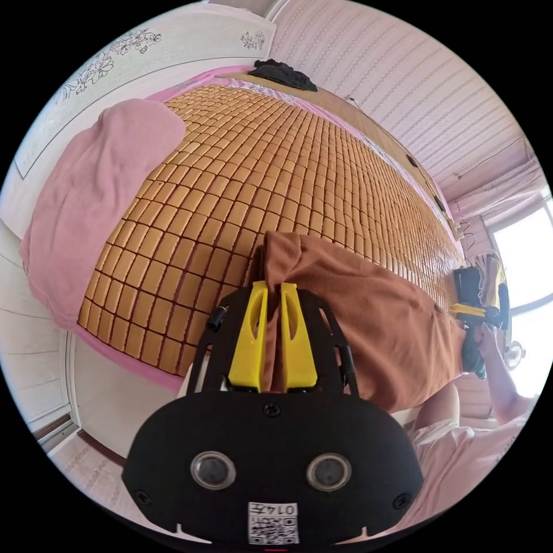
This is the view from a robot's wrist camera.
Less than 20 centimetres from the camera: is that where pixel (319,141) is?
nope
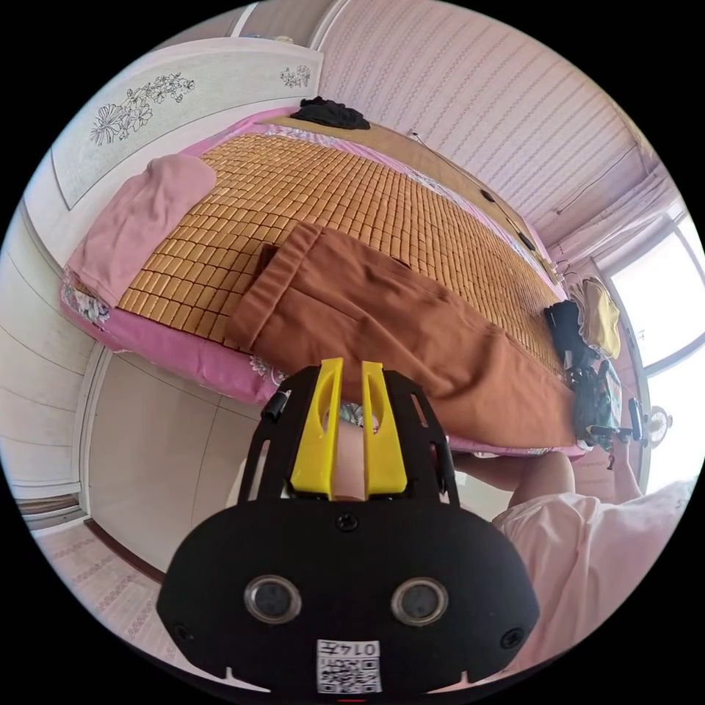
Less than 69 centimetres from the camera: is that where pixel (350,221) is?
yep
